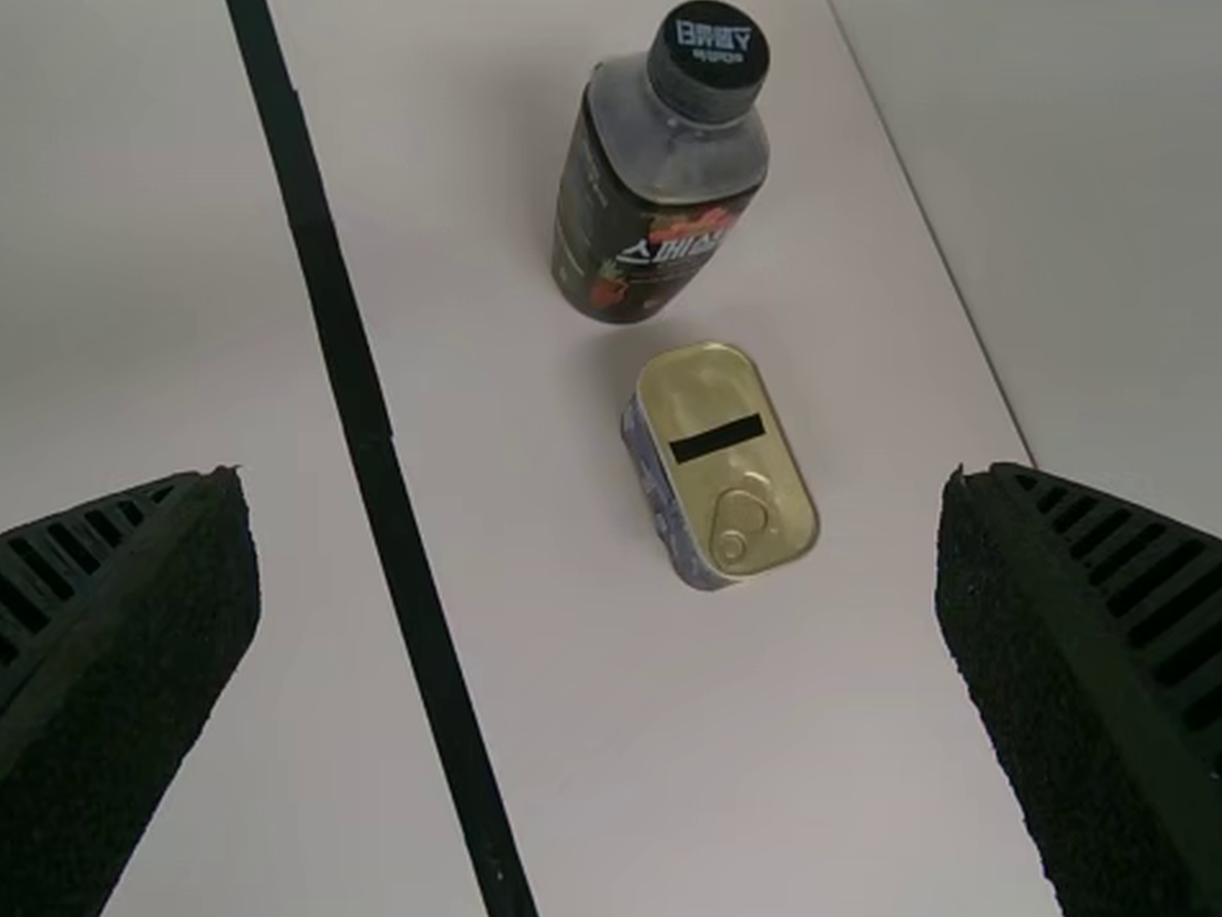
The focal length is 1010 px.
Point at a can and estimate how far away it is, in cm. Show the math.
Position in the image: (722, 481)
Edges: (669, 354), (756, 571)
Apparent size = √((756 - 669)² + (571 - 354)²) = 234 px
Actual size ≈ 9.8 cm
Depth = focal length · actual size / apparent size = 1010 · 9.8 / 234 = 42.3 cm
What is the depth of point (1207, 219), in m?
0.395
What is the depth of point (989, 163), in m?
0.499
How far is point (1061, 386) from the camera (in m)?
0.491
